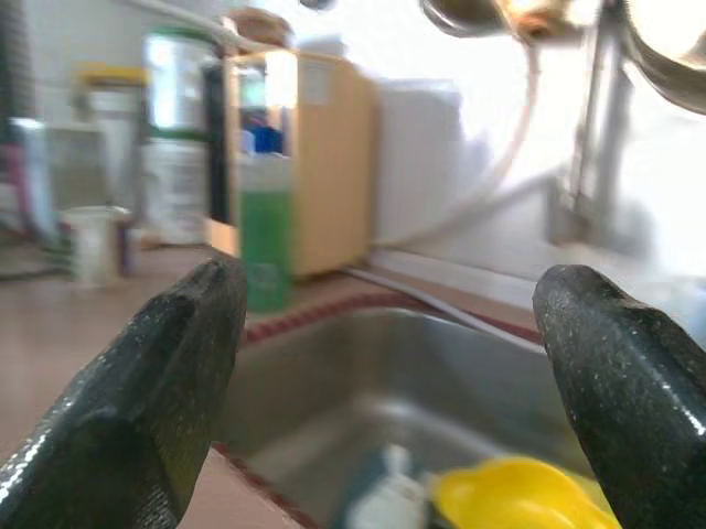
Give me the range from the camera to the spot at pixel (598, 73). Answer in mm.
Maybe 448 millimetres.

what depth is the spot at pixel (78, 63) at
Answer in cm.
That's 92.6 centimetres.

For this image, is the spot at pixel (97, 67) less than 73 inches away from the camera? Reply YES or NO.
YES

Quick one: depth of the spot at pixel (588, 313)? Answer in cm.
The spot at pixel (588, 313) sits about 7.8 centimetres away.

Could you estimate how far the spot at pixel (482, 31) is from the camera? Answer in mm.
Depth: 524 millimetres.

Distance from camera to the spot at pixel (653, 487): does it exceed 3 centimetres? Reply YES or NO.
YES

